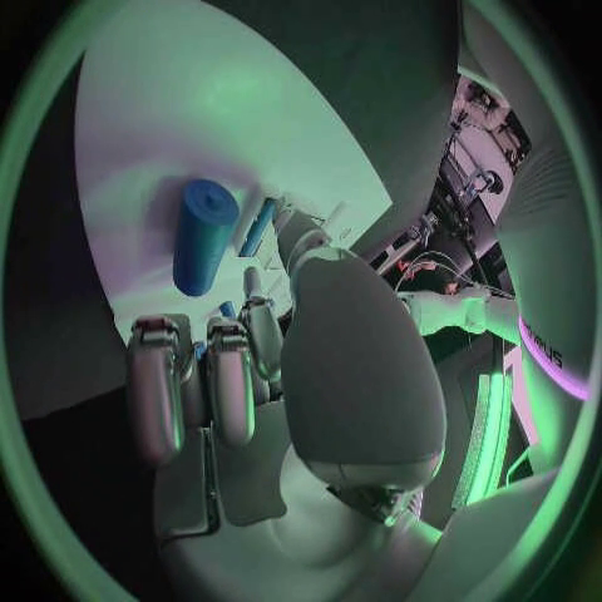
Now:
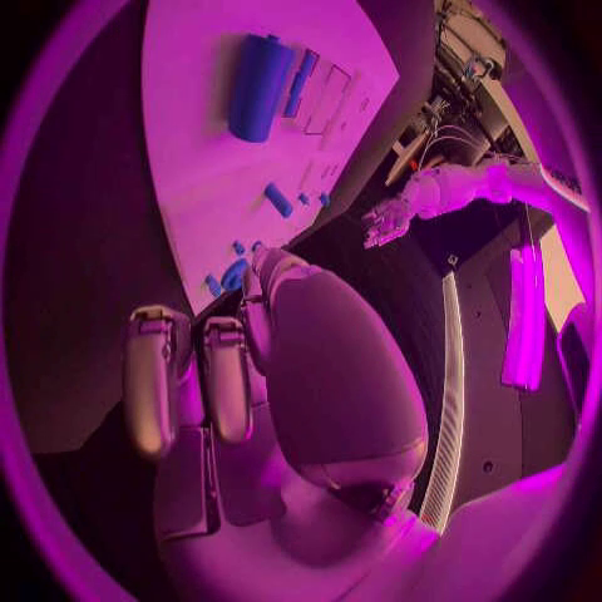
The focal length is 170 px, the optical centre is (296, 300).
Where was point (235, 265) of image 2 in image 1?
hidden
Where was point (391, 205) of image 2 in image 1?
hidden
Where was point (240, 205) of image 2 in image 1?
[194, 313]
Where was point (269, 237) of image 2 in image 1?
hidden
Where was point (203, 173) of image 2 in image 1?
[155, 294]
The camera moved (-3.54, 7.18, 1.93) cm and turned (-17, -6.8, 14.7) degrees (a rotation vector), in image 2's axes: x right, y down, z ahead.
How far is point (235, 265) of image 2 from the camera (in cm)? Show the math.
Same point in image 1: hidden, so can't triangulate
Depth by eye ~ 25.6 cm
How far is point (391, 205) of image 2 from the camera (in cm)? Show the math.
Same point in image 1: hidden, so can't triangulate
Depth by eye ~ 39.5 cm
